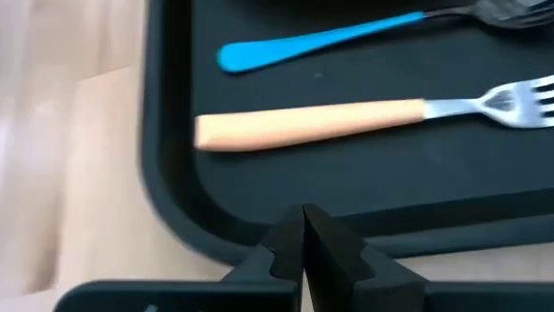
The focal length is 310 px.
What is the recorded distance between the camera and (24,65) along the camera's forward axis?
0.24 meters

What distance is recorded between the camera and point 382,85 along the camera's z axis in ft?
0.56

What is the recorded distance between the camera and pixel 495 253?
133mm

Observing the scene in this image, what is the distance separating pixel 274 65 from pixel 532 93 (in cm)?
13.1

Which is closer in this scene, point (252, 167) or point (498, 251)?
point (498, 251)

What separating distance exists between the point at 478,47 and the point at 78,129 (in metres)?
0.24

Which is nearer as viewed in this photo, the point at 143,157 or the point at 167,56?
the point at 143,157

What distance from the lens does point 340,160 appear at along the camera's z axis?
0.16 metres

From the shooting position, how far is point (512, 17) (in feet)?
0.53

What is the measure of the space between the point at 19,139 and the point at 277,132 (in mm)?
191

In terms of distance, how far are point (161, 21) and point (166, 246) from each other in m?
0.14

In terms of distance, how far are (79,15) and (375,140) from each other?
0.25 meters

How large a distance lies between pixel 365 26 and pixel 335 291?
6.17 inches

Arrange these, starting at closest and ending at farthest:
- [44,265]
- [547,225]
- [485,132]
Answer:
[547,225] < [485,132] < [44,265]

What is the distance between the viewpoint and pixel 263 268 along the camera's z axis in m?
0.06

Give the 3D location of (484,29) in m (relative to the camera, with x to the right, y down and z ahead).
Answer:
(0.109, -0.067, 0.169)

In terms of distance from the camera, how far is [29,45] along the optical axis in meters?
0.25

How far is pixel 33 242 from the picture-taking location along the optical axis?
0.607ft

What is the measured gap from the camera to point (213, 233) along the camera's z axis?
147 mm

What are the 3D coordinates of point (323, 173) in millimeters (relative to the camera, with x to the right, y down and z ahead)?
(24, 9, 161)

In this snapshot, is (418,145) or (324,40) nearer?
(418,145)

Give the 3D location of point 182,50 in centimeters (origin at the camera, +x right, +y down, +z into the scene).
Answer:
(-6.1, -6.8, 20.2)

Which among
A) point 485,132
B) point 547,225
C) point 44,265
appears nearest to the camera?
point 547,225
